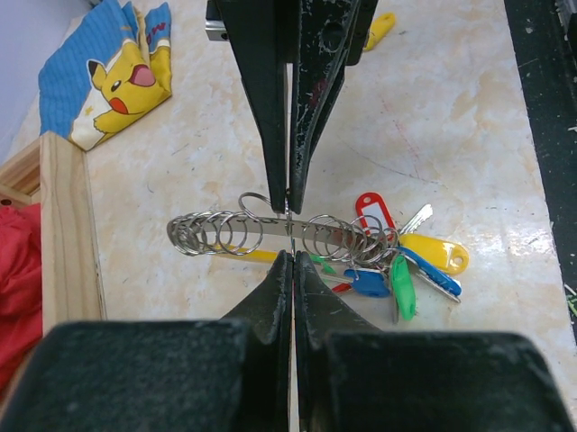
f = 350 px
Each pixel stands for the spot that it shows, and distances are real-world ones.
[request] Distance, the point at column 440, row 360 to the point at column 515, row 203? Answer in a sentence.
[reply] Measured point to point, the point at column 440, row 360 and the point at column 515, row 203 are 0.247 metres apart.
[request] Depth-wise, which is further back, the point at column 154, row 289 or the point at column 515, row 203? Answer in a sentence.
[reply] Of the point at column 154, row 289 and the point at column 515, row 203, the camera is farther from the point at column 154, row 289.
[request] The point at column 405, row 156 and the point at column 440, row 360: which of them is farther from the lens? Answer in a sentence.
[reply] As for the point at column 405, row 156 and the point at column 440, row 360, the farther away is the point at column 405, row 156.
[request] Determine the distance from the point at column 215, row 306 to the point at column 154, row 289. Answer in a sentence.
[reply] The real-world distance between the point at column 215, row 306 and the point at column 154, row 289 is approximately 0.074 metres.
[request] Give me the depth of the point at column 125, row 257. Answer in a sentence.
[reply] The image puts the point at column 125, row 257 at a depth of 0.362 metres.
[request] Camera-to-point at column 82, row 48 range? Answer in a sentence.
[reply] The point at column 82, row 48 sits 0.541 metres from the camera.
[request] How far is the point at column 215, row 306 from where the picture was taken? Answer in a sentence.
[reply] Looking through the camera, the point at column 215, row 306 is about 0.296 metres away.
